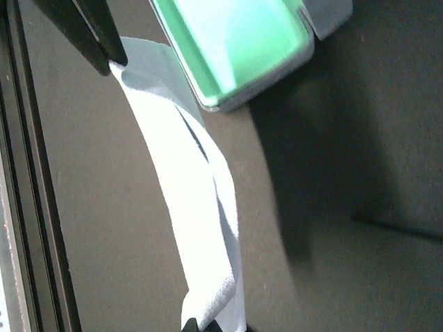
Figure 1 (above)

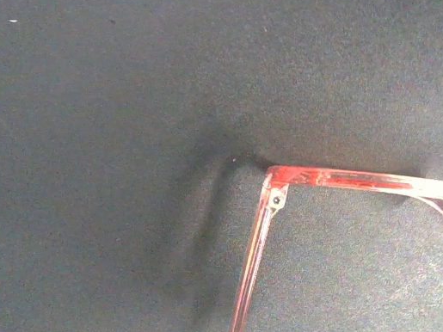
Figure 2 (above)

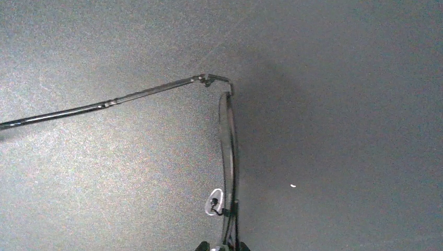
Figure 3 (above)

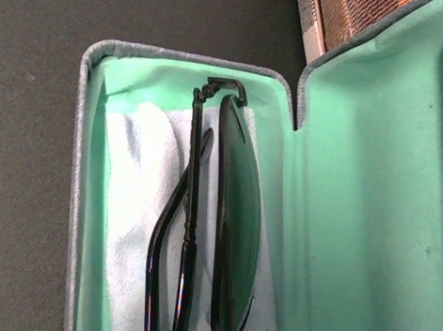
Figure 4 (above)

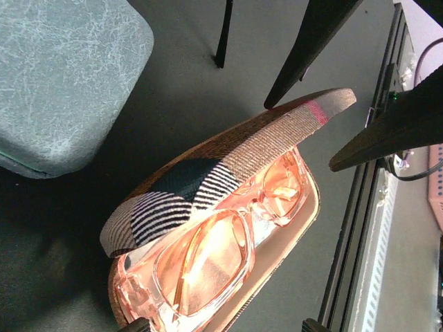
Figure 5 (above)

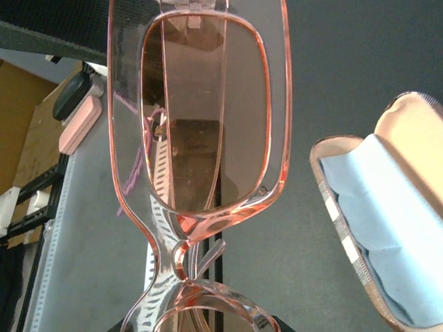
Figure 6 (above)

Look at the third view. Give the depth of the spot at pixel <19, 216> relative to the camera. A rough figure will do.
13 centimetres
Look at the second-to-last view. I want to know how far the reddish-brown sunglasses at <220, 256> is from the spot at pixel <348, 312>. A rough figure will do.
23 centimetres
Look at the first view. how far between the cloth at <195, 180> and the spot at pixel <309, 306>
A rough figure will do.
11 centimetres
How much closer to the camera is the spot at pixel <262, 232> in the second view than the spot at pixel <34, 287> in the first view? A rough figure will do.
13 centimetres
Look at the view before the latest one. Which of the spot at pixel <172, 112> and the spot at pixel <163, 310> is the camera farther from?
The spot at pixel <172, 112>
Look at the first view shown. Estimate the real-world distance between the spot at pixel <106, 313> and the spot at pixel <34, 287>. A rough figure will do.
9 centimetres
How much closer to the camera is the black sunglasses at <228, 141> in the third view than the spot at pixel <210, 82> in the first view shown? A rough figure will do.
5 centimetres
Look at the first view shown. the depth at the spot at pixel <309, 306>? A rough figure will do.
16 centimetres
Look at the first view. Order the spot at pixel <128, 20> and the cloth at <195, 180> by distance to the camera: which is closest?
The cloth at <195, 180>
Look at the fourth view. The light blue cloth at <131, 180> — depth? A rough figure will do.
12 centimetres
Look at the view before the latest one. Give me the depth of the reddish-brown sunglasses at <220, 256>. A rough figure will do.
15 centimetres
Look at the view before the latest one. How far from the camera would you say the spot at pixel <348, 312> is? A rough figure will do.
30 centimetres
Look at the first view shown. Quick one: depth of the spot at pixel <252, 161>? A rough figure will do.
17 centimetres
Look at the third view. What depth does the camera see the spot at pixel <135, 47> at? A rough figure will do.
12 centimetres
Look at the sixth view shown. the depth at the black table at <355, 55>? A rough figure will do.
33 centimetres
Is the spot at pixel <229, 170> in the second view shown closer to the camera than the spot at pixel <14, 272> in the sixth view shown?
Yes
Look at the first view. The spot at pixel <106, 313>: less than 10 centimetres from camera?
No
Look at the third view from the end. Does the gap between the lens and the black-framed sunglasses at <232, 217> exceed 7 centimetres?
Yes
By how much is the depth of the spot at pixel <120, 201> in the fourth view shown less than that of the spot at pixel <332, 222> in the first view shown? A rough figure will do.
4 centimetres
